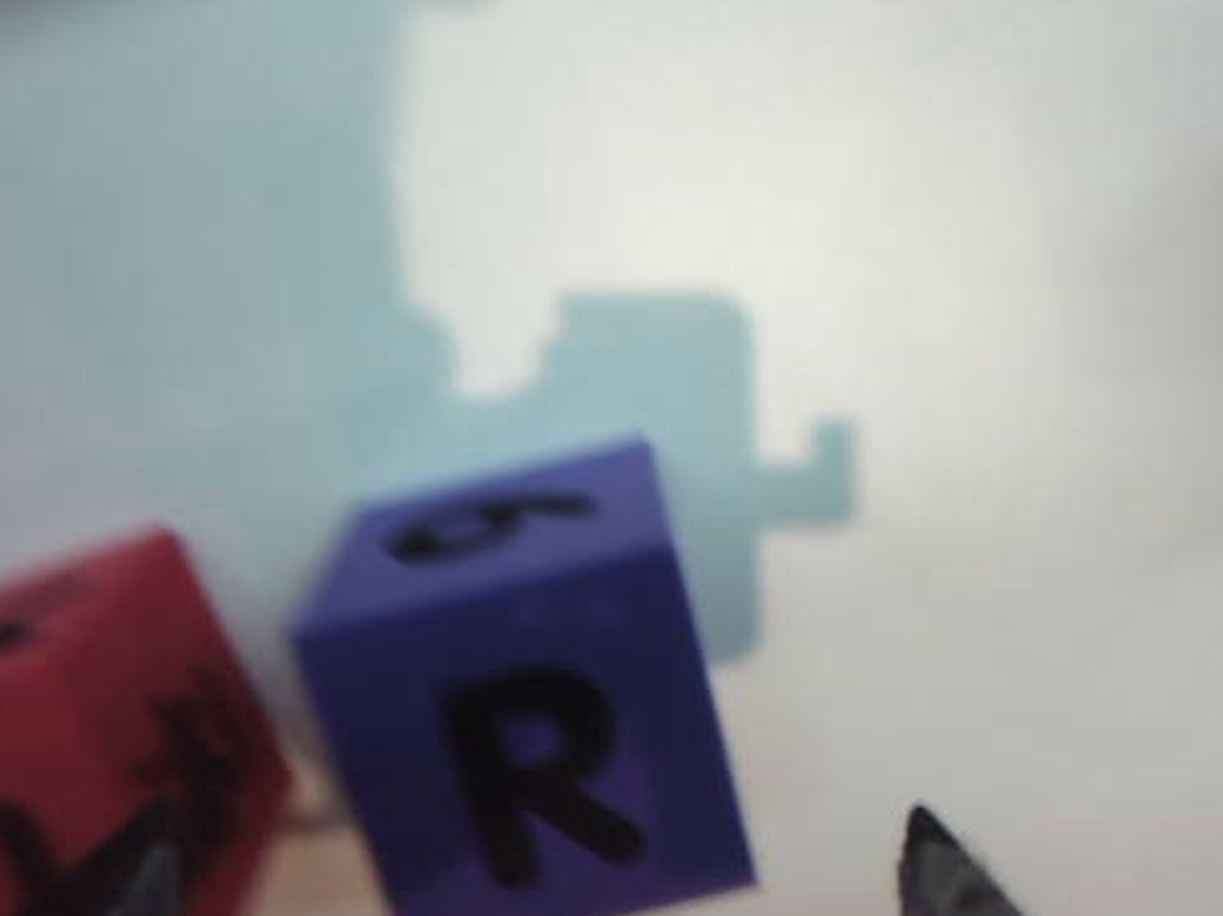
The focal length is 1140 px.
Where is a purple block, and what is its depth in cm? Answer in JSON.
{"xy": [497, 637], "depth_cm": 14.5}
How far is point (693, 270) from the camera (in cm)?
18.5
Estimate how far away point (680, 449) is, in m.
0.19
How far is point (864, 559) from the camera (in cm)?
20.0
